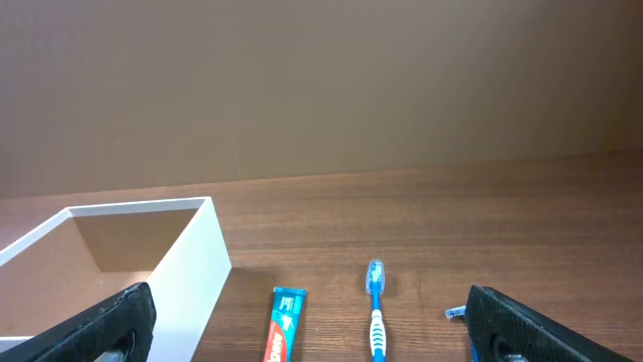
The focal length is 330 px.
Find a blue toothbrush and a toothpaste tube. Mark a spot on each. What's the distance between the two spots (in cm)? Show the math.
Blue toothbrush: pixel (376, 266), depth ≈ 34.4 cm
Toothpaste tube: pixel (288, 297), depth ≈ 33.6 cm
Offset across the image ≈ 9.6 cm
Depth offset = 34.4 − 33.6 = 0.8 cm
Straight-line distance = √(offset across the image² + depth offset²) = √(9.6² + 0.8²) = 9.6 cm
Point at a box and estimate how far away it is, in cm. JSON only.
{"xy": [105, 246], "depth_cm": 39.9}
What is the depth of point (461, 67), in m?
0.526
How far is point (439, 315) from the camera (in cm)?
30.8
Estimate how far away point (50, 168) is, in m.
0.673
